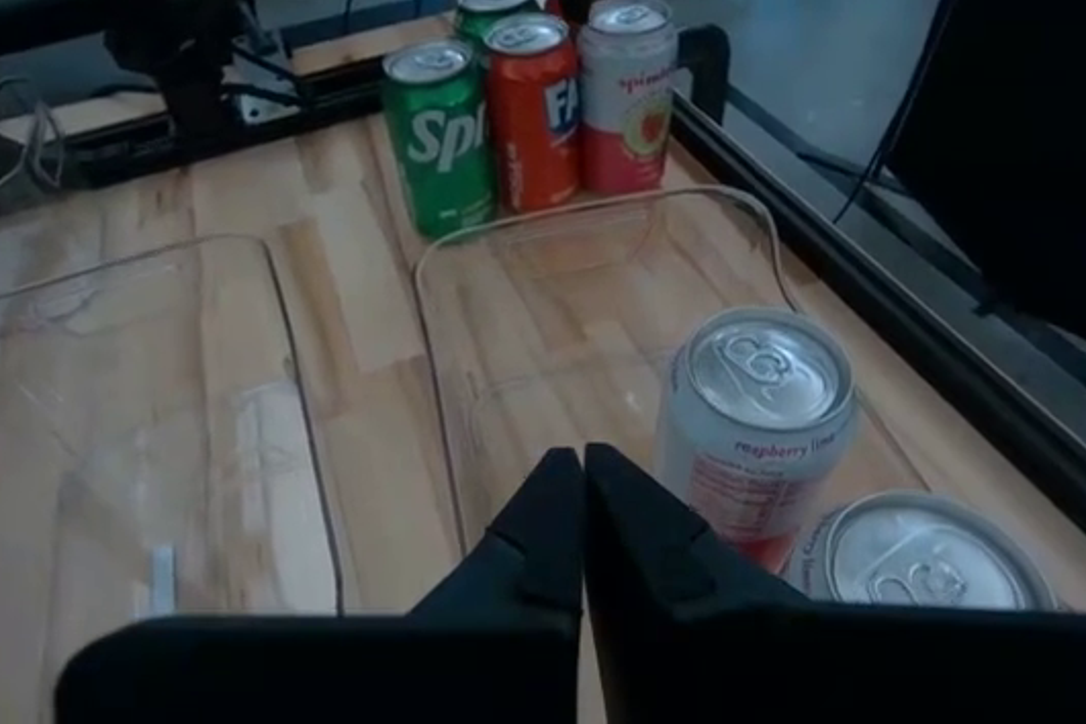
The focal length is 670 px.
> how wide would u say the green can at x=432, y=86 is
Answer in m. Return JSON.
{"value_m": 0.058}
> How long is the green can at x=432, y=86, as best you can tell in m? Return JSON.
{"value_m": 0.116}
> what depth is the green can at x=432, y=86 at
Answer in m. Return JSON.
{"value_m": 0.391}
> Could you estimate how far the silver-white can at x=898, y=549 is from the camera in m? Return JSON.
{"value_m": 0.184}
> Where along the depth axis is the soda can at x=530, y=50, counting from the camera in m? Return JSON.
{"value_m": 0.406}
